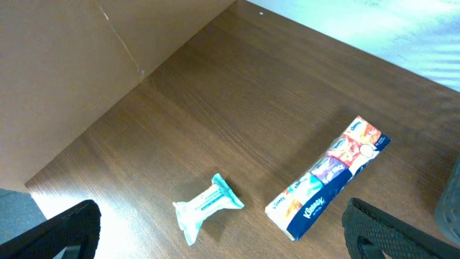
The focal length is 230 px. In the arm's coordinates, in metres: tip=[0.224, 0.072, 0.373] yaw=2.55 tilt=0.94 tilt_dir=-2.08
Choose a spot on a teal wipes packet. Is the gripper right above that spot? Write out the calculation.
Teal wipes packet: at (218, 198)
Spot straight below the gripper: (250, 243)
Gap right in the image ≈ -0.059 m
Gap up in the image ≈ 0.075 m
Image right, in the arm's axes = (cos(yaw), sin(yaw)) = (cos(2.55), sin(2.55)) = (-0.830, 0.558)
Image up, in the arm's axes = (-sin(yaw), cos(yaw)) = (-0.558, -0.830)
Move = gap right × image right + gap up × image up = -0.059 × (-0.830, 0.558) + 0.075 × (-0.558, -0.830) = (0.007, -0.095) m
New position = tip + move = (0.224, 0.072) + (0.007, -0.095) = (0.231, -0.023) m
Distance to move = √(0.007² + (-0.095)²) = 0.095 m
Lined up (within 0.02 m)? 0.095 ≥ 0.02, so no
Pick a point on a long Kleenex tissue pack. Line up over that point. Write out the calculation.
Long Kleenex tissue pack: at (296, 208)
Spot straight below the gripper: (250, 243)
Gap right in the image ≈ 0.081 m
Gap up in the image ≈ 0.053 m
Image right, in the arm's axes = (cos(yaw), sin(yaw)) = (cos(2.55), sin(2.55)) = (-0.830, 0.558)
Image up, in the arm's axes = (-sin(yaw), cos(yaw)) = (-0.558, -0.830)
Move = gap right × image right + gap up × image up = 0.081 × (-0.830, 0.558) + 0.053 × (-0.558, -0.830) = (-0.097, 0.001) m
New position = tip + move = (0.224, 0.072) + (-0.097, 0.001) = (0.127, 0.073) m
Distance to move = √((-0.097)² + 0.001²) = 0.097 m
Lined up before the move (within 0.02 m)? 0.097 ≥ 0.02, so no
